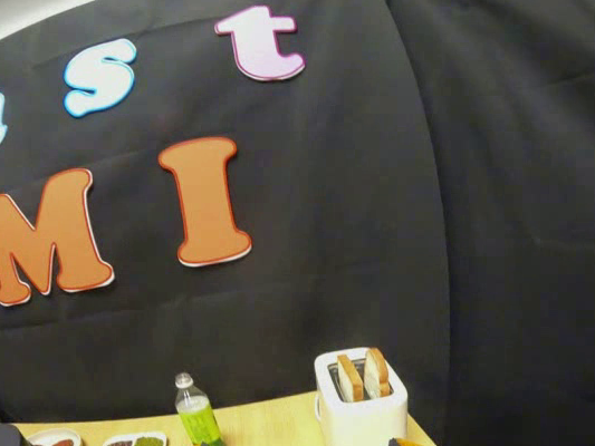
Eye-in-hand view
**Question:** Give me the direct distance from point (281, 323) to point (218, 330).
a: 28.8 centimeters
b: 7.9 centimeters
c: 15.1 centimeters
**Answer:** c: 15.1 centimeters

**Question:** Report the depth value at point (564, 328).
a: 28.4 centimeters
b: 15.6 centimeters
c: 51.6 centimeters
d: 93.9 centimeters
**Answer:** c: 51.6 centimeters

**Question:** What distance separates point (218, 330) from the camera?
a: 49.9 centimeters
b: 120.8 centimeters
c: 77.6 centimeters
**Answer:** c: 77.6 centimeters

**Question:** Need to know if point (122, 378) is further from the camera than point (547, 365).
a: No
b: Yes
**Answer:** b: Yes

**Question:** How far into the scene is point (281, 323), counting from the camera?
a: 21.5 centimeters
b: 79.7 centimeters
c: 41.4 centimeters
d: 11.2 centimeters
**Answer:** b: 79.7 centimeters

